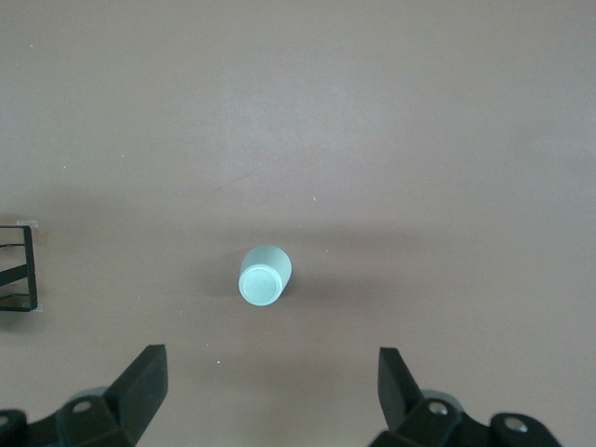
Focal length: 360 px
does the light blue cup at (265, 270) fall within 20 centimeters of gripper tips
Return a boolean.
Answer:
False
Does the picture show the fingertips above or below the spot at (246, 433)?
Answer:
Above
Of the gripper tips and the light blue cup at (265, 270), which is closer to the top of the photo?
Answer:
The light blue cup at (265, 270)
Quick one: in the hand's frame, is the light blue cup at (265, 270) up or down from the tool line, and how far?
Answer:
3.3 centimeters down
